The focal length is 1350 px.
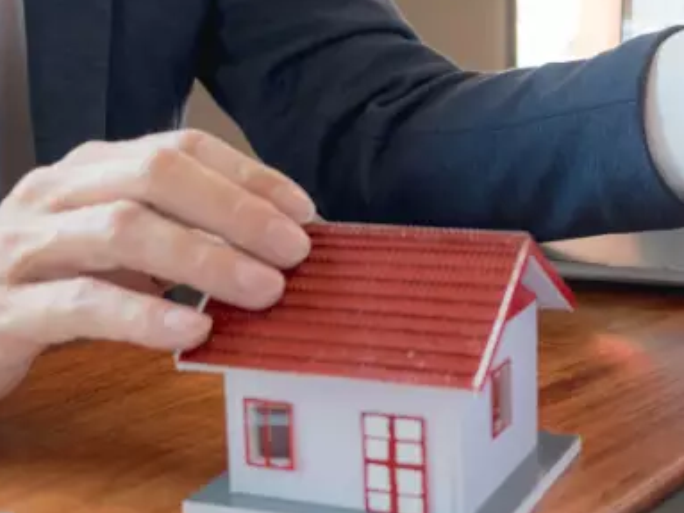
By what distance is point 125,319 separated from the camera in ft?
1.98

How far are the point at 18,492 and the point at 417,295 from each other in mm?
196

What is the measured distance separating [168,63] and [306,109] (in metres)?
0.12

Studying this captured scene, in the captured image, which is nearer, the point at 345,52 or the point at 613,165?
the point at 613,165

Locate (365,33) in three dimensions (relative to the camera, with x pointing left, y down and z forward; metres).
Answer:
(-0.02, -0.17, 1.06)

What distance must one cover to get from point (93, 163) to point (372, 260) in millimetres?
146

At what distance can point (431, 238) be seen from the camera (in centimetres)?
58

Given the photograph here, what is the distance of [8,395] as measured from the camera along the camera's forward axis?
0.73m

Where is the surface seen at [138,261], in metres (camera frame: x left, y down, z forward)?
(0.09, 0.00, 0.61)

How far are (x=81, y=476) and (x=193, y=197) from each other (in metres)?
0.13

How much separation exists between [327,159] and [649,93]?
1.00 feet

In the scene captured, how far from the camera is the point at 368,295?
1.85ft

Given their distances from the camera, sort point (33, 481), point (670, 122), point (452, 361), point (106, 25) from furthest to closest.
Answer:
point (106, 25)
point (670, 122)
point (33, 481)
point (452, 361)

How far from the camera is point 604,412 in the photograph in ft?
2.20

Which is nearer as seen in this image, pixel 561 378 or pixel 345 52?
pixel 561 378

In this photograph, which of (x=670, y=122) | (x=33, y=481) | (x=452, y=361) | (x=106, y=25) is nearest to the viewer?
(x=452, y=361)

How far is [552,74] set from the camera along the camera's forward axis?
0.87 meters

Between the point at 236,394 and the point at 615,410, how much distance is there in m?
0.20

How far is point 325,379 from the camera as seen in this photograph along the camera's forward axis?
55 cm

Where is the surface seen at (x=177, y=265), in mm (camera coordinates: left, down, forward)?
(67, 3, 585)

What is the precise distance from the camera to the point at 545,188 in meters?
0.86

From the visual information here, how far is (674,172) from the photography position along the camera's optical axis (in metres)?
0.80
